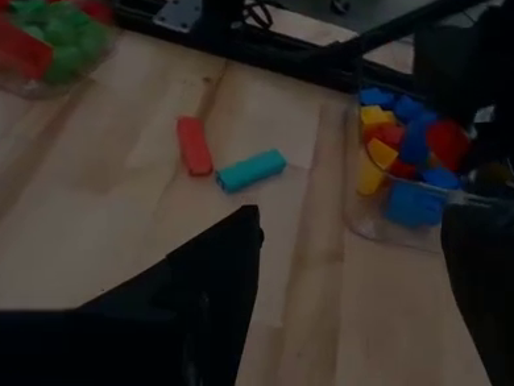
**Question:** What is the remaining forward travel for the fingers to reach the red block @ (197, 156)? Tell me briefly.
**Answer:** Close to 12.7 inches.

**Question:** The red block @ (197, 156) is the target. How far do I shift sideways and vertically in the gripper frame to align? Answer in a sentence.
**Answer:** It's 5.5 inches left and 4.0 inches down.

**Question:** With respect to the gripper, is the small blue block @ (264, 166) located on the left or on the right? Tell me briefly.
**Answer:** Going by the photo, left.

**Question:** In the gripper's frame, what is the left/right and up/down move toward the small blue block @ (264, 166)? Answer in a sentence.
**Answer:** Go 2.7 inches left and 4.5 inches down.

